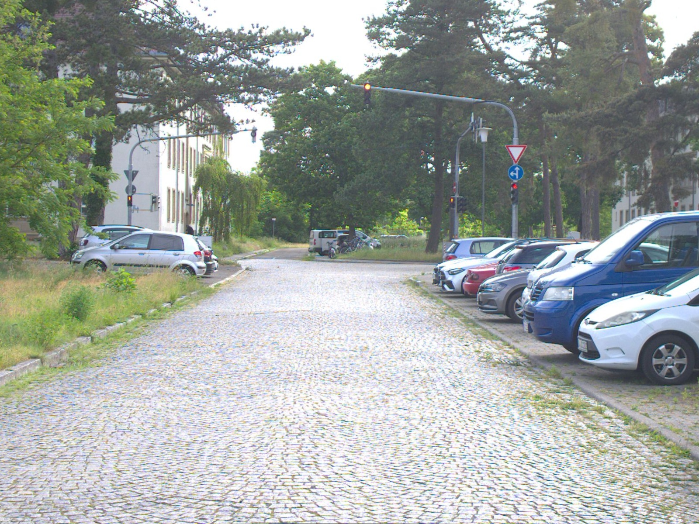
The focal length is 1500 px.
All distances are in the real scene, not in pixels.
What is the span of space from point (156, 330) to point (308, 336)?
3.22 m

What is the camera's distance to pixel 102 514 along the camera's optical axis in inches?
328

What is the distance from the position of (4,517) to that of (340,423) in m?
4.54

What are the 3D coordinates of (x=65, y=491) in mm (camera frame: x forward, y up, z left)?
(8980, -1367, 1704)

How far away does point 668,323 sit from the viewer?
16387mm

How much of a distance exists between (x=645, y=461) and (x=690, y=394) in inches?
190

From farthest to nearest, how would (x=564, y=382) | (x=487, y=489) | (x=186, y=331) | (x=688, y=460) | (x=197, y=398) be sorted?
1. (x=186, y=331)
2. (x=564, y=382)
3. (x=197, y=398)
4. (x=688, y=460)
5. (x=487, y=489)

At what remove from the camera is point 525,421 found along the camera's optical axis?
13.1 metres

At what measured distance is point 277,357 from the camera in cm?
1887

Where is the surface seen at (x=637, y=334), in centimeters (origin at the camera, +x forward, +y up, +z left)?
(1645, -79, -316)

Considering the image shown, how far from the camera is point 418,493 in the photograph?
29.5 feet

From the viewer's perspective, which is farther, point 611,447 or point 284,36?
point 284,36

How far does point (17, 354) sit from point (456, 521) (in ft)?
32.3

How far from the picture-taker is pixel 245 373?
16.7 metres

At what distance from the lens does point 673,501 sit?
376 inches

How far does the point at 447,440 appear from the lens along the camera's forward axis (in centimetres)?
1154

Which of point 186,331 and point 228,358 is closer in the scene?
point 228,358

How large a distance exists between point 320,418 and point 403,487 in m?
3.36

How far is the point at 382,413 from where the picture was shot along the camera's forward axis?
13.2m

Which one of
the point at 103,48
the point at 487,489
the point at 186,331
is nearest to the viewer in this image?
the point at 487,489

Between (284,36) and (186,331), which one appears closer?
(186,331)

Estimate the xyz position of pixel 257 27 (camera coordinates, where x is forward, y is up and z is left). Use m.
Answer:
(62.07, 9.69, 3.83)

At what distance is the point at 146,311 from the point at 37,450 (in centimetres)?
1588
